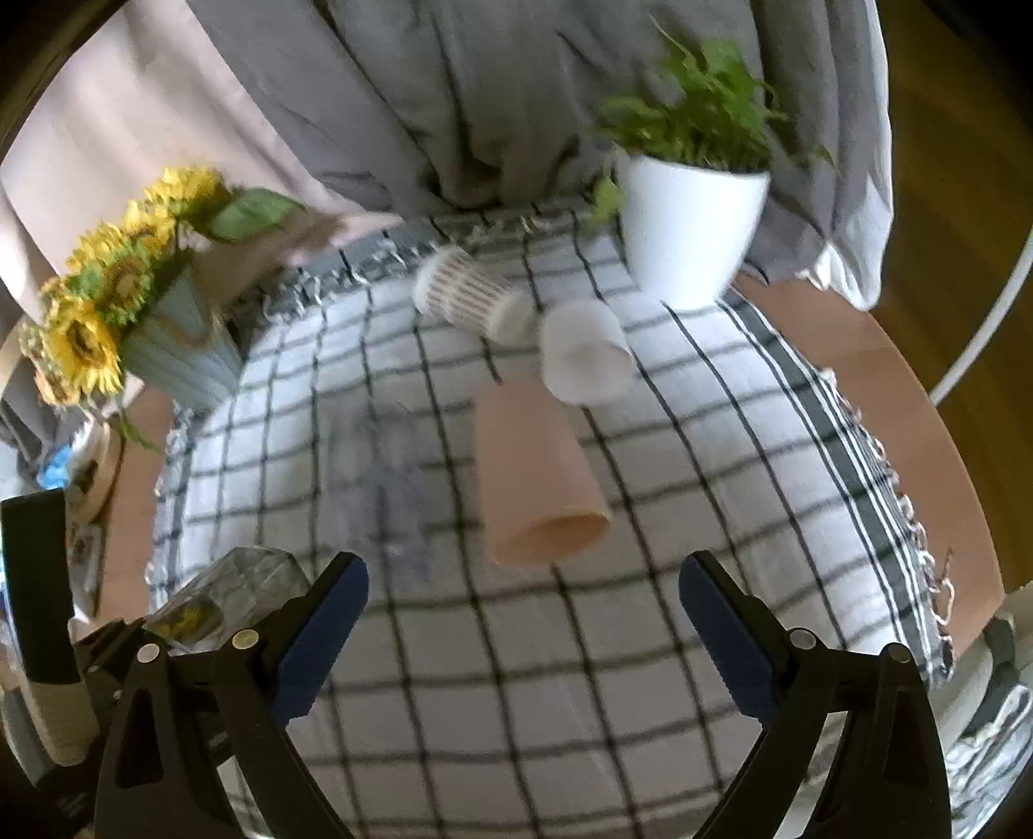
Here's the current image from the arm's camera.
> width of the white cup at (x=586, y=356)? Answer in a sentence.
The span of the white cup at (x=586, y=356) from edge to edge is 6.1 centimeters.
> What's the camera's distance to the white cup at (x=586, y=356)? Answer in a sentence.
The estimated depth of the white cup at (x=586, y=356) from the camera is 27.4 centimeters.
